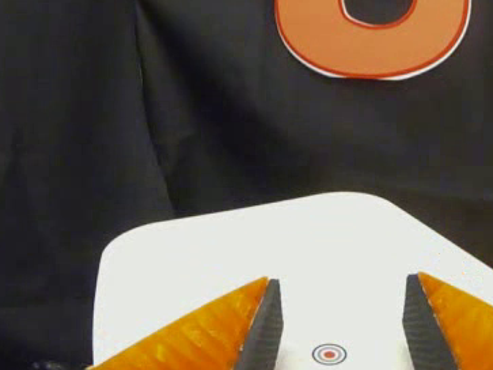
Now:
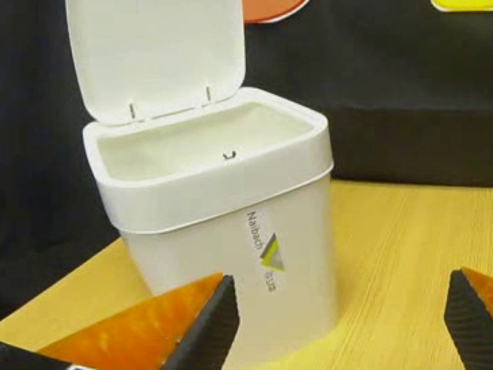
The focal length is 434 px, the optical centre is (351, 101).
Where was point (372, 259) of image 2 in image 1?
out of view
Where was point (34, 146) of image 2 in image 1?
[86, 191]
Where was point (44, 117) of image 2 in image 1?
[99, 161]
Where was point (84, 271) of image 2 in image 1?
hidden
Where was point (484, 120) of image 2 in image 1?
out of view
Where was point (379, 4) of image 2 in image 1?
out of view
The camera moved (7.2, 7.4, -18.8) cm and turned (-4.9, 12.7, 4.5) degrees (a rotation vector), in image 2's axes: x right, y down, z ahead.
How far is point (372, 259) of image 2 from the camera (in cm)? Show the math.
Same point in image 1: out of view, so can't triangulate
Depth by eye ≈ 59.5 cm
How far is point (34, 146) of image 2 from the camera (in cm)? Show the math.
Same point in image 1: (86, 191)
Lens distortion: too large to triangulate
Depth by eye ≈ 72.3 cm
